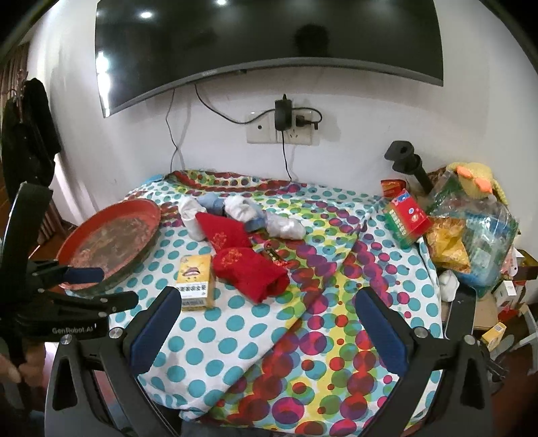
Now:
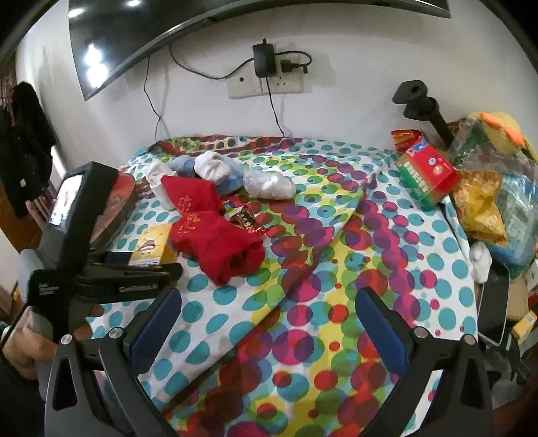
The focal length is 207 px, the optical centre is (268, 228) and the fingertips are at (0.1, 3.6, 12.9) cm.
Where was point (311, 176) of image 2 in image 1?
[316, 220]
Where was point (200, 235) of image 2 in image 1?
[243, 267]
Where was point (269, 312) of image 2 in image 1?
[296, 321]
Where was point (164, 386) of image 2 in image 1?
[222, 378]
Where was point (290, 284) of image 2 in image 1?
[309, 302]
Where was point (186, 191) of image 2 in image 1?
[220, 228]
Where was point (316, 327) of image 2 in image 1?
[327, 330]
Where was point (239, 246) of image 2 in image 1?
[274, 276]
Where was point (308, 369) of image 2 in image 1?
[324, 357]
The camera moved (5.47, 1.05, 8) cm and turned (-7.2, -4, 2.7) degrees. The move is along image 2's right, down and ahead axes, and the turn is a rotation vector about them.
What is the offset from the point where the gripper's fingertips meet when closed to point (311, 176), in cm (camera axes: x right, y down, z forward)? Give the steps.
Same point in image 1: (316, 220)
Lens distortion: small
With the camera's turn undone = (316, 220) rotated by (7.2, 4, -2.7) degrees = (331, 191)
Disparity in x = 331 − 311 = 20 px
Pixels from centre = 331 − 268 = 63 px
Depth = (focal length × move right − pixels from centre × move ahead) / disparity = (207 × 5.47 − 63 × 8) / 20 = (1132.29 − 504) / 20 = 628.29 / 20 = 31.4 cm
Right of the camera ≈ 6.7 cm
Down from the camera ≈ -8.1 cm
Offset = (right, down, depth) − fingertips = (6.7, -8.1, 31.4) − (0.1, 3.6, 12.9) = (6.6, -11.7, 18.5) cm
Between the fingers? no
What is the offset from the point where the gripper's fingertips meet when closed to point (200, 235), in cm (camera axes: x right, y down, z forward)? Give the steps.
Same point in image 1: (243, 267)
Lens distortion: small
With the camera's turn undone = (243, 267) rotated by (7.2, 4, -2.7) degrees = (259, 241)
Disparity in x = 259 − 200 = 59 px
Pixels from centre = 259 − 268 = -9 px
Depth = (focal length × move right − pixels from centre × move ahead) / disparity = (207 × 5.47 − (-9) × 8) / 59 = (1132.29 − (-72)) / 59 = 1204.29 / 59 = 20.4 cm
Right of the camera ≈ -7.0 cm
Down from the camera ≈ 0.8 cm
Offset = (right, down, depth) − fingertips = (-7.0, 0.8, 20.4) − (0.1, 3.6, 12.9) = (-7.1, -2.8, 7.5) cm
Between the fingers? no
